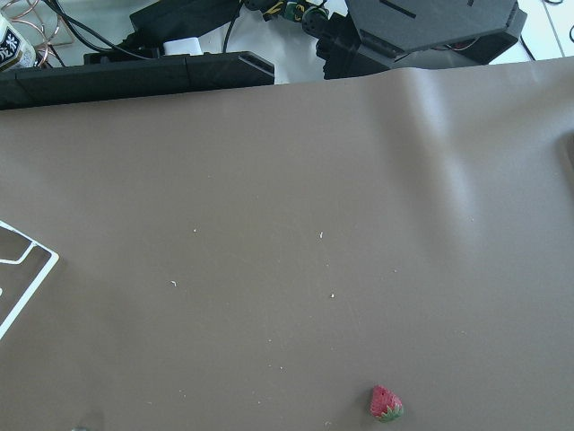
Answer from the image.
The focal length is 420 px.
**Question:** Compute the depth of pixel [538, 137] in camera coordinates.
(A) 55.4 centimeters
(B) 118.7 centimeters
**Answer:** (A) 55.4 centimeters

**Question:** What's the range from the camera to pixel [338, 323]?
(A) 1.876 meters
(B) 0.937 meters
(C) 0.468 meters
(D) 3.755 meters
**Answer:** (C) 0.468 meters

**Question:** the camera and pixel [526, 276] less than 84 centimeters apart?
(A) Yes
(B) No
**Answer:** (A) Yes

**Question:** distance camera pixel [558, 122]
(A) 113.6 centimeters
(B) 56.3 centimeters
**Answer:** (B) 56.3 centimeters

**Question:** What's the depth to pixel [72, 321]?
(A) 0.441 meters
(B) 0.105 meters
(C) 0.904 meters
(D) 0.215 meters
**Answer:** (A) 0.441 meters

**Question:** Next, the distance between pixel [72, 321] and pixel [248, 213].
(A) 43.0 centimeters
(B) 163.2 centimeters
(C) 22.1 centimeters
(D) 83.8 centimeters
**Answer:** (C) 22.1 centimeters

